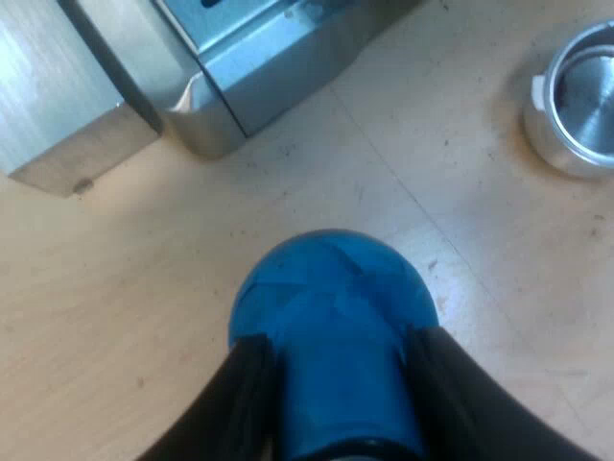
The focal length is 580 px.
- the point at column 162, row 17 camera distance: 21.0 cm
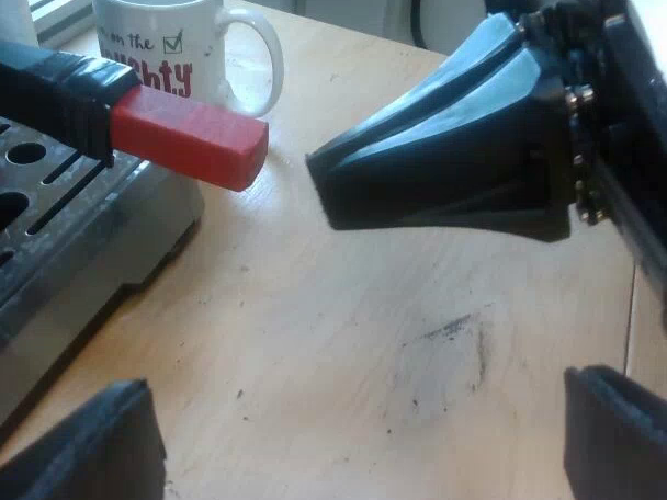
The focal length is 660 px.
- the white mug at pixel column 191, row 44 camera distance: 41.9 cm
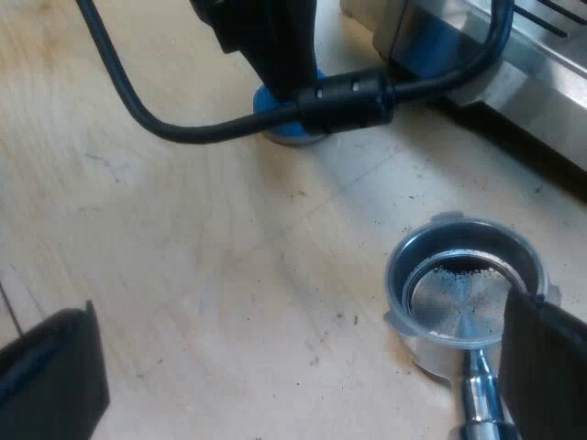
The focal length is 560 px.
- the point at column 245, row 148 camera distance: 31.3 cm
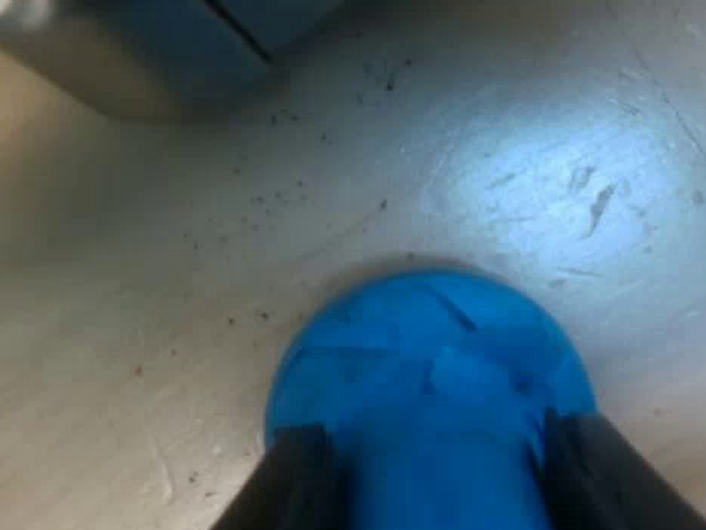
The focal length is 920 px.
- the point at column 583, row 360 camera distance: 14.4 cm
